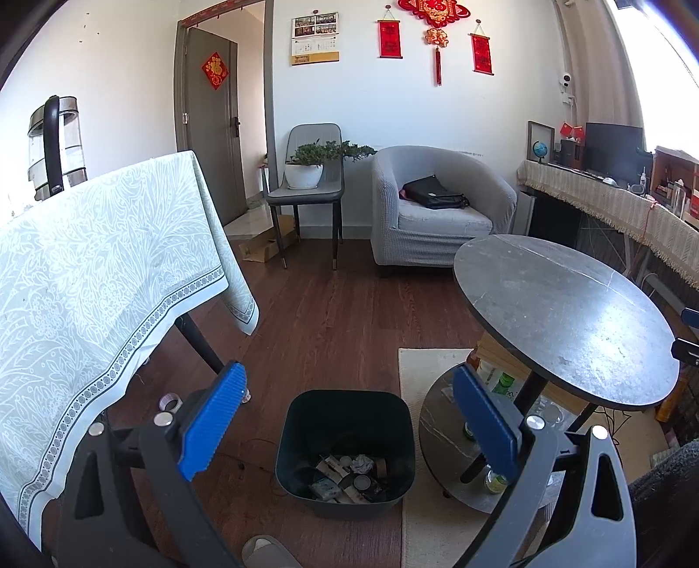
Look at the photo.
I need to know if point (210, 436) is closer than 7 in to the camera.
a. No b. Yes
b. Yes
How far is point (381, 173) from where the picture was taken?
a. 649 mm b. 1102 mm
b. 1102 mm
